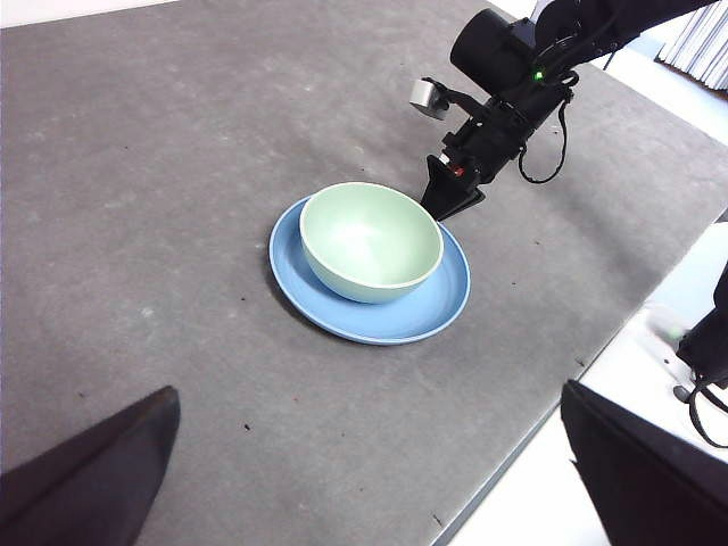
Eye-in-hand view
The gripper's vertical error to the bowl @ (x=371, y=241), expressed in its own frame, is 9 centimeters down.
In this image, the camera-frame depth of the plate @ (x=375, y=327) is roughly 47 centimeters.
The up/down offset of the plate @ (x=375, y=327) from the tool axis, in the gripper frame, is 14 centimeters down.
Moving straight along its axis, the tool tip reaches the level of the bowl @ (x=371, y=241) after 42 centimeters.
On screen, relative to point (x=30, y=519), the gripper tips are higher.
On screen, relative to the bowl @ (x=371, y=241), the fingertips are lower.
